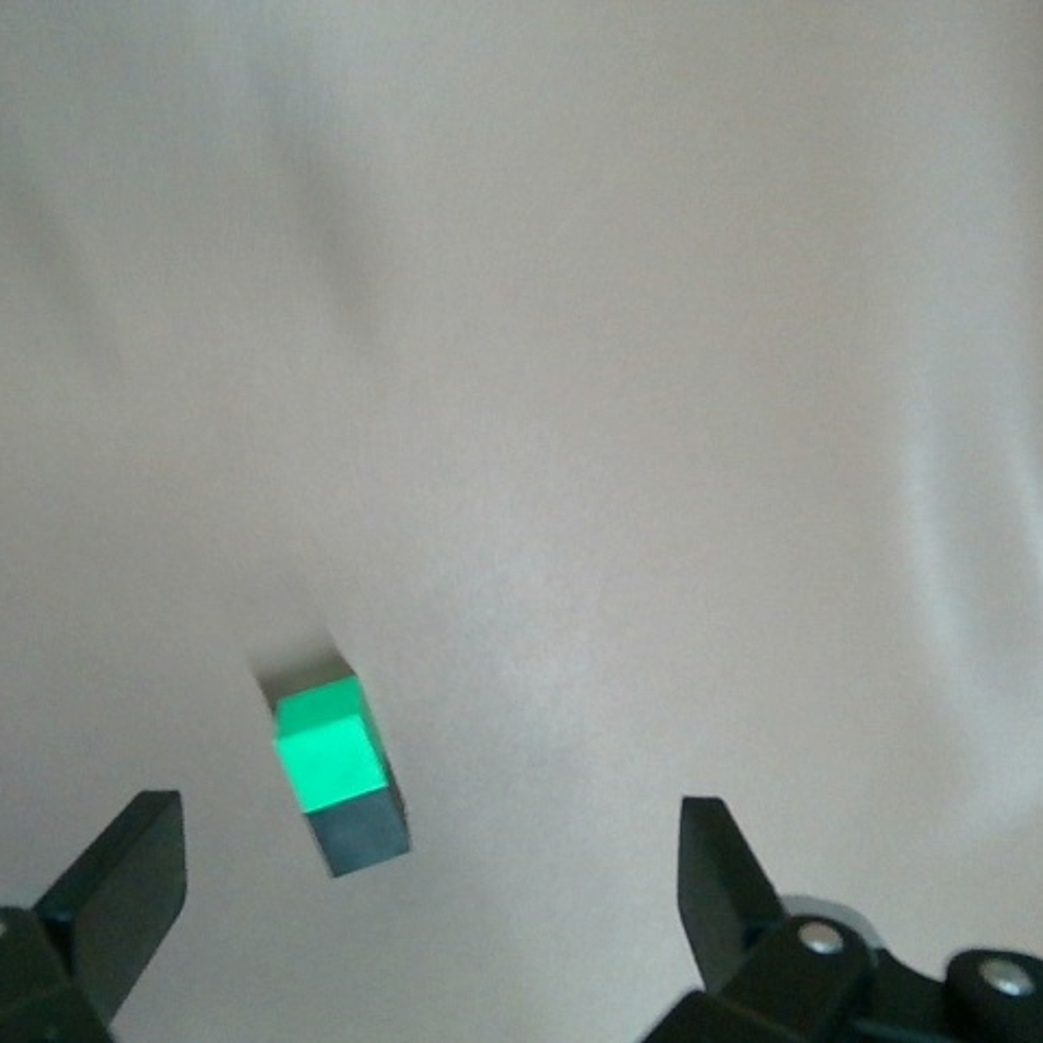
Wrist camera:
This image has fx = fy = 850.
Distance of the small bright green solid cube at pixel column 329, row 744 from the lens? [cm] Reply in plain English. The small bright green solid cube at pixel column 329, row 744 lies at roughly 32.3 centimeters from the camera.
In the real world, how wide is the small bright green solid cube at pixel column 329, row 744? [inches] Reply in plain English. The real-world width of the small bright green solid cube at pixel column 329, row 744 is close to 1.5 inches.
